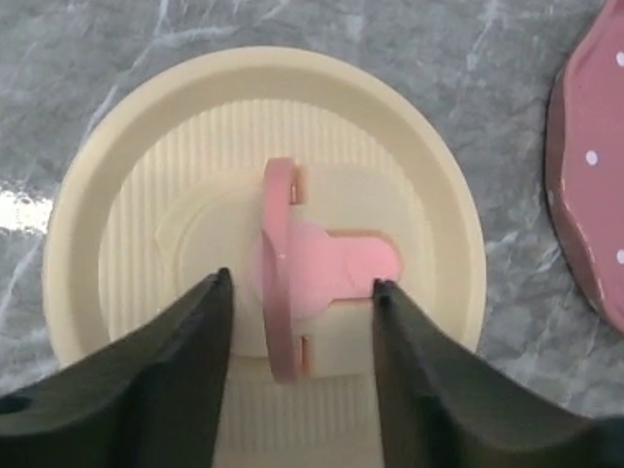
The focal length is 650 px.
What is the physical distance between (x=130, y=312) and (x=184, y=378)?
0.06 metres

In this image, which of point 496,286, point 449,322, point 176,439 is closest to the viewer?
point 176,439

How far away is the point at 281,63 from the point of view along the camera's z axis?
16.3 cm

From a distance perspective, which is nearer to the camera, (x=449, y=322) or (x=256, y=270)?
(x=256, y=270)

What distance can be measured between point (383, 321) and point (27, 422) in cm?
6.6

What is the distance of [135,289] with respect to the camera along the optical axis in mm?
158

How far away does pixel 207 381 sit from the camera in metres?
0.12

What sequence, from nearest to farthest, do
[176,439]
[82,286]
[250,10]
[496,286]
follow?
[176,439] < [82,286] < [250,10] < [496,286]

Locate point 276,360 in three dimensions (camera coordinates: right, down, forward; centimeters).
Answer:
(-0.8, 3.0, 15.2)

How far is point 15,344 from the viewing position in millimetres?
197

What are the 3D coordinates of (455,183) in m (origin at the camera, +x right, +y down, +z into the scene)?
(0.040, -0.014, 0.177)

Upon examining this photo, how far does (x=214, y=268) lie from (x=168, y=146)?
33 mm

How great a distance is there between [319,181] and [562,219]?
0.13 metres

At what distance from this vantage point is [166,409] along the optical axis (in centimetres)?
9.3

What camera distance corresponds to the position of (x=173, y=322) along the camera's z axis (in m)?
0.11

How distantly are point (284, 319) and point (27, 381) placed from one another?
98 mm

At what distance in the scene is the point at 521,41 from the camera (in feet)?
0.90

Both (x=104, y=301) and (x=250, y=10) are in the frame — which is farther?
(x=250, y=10)

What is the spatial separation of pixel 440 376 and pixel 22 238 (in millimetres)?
157

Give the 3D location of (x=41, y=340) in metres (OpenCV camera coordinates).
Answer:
(-0.083, 0.033, 0.200)

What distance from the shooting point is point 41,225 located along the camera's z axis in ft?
0.67

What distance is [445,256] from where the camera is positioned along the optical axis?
0.18 m

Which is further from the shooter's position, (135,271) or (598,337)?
(598,337)
